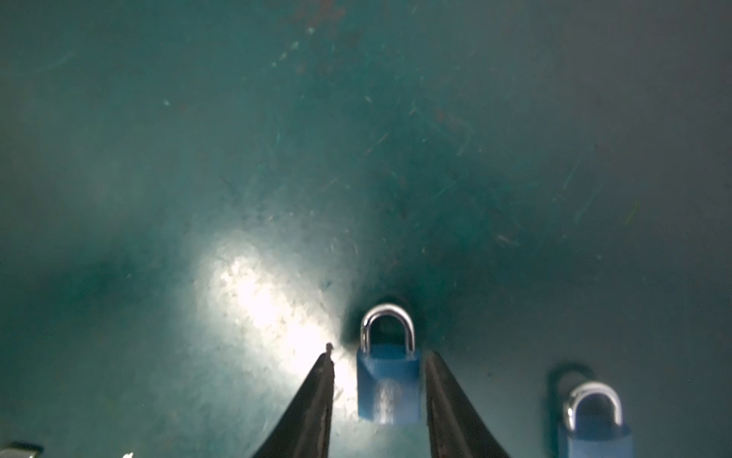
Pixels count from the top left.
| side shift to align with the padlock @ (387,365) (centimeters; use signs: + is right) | 0.4 |
